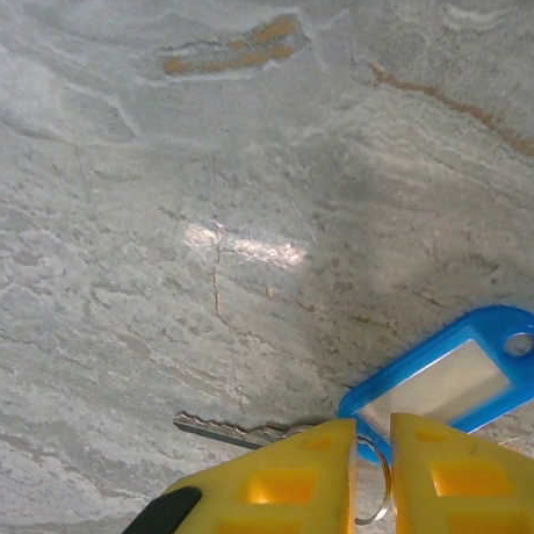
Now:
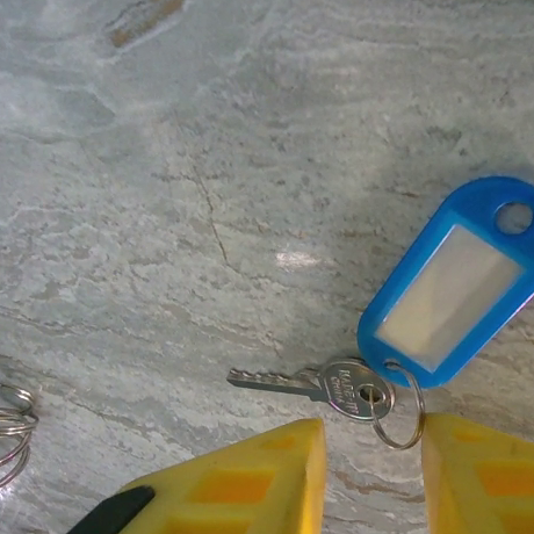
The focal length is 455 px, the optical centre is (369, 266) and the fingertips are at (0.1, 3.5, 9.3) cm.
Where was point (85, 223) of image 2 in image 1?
[46, 230]
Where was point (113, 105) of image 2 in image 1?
[137, 126]
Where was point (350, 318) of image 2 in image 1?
[333, 391]
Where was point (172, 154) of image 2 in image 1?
[192, 196]
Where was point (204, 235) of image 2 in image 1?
[200, 281]
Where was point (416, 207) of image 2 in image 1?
[435, 313]
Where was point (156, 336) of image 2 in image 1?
[96, 363]
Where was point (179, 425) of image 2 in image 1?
[89, 455]
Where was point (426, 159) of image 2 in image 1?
[460, 277]
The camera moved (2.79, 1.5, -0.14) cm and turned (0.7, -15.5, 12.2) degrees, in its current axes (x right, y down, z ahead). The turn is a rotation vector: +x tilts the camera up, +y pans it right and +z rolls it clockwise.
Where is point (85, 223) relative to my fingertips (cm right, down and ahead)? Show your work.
Same point in image 1: (46, 230)
Lens distortion: small
Corrected for the turn = (46, 230) rotated by (-0.7, 15.5, -12.2) degrees = (204, 288)
Parallax in x = 204 - 85 = 119 px
Pixels from centre = 204 - 369 = -165 px
Depth = (focal length · move right - pixels from centre · move ahead) / parallax = (455 · 2.79 - (-165) · (-0.14)) / 119 = (1269.45 - 23.1) / 119 = 1246.35 / 119 = 10.5 cm
Right of the camera = (x - centre x) · depth / focal length = (85 - 369) · 10.5 / 455 = -6.6 cm
Down from the camera = (y - centre y) · depth / focal length = (223 - 266) · 10.5 / 455 = -1.0 cm
From the fingertips = (right, down, depth) - fingertips = (-6.6, -1.0, 10.5) - (0.1, 3.5, 9.3) = (-6.7, -4.5, 1.2) cm
Would the fingertips close on that exact spot? no
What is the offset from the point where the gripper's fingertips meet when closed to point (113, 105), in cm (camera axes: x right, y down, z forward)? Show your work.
Same point in image 1: (137, 126)
Lens distortion: small
Corrected for the turn = (137, 126) rotated by (-0.7, 15.5, -12.2) degrees = (255, 180)
Parallax in x = 255 - 113 = 142 px
Pixels from centre = 255 - 369 = -114 px
Depth = (focal length · move right - pixels from centre · move ahead) / parallax = (455 · 2.79 - (-114) · (-0.14)) / 142 = (1269.45 - 15.96) / 142 = 1253.49 / 142 = 8.8 cm
Right of the camera = (x - centre x) · depth / focal length = (113 - 369) · 8.8 / 455 = -5.0 cm
Down from the camera = (y - centre y) · depth / focal length = (105 - 266) · 8.8 / 455 = -3.1 cm
From the fingertips = (right, down, depth) - fingertips = (-5.0, -3.1, 8.8) - (0.1, 3.5, 9.3) = (-5.1, -6.6, -0.5) cm
Would the fingertips close on that exact spot? no
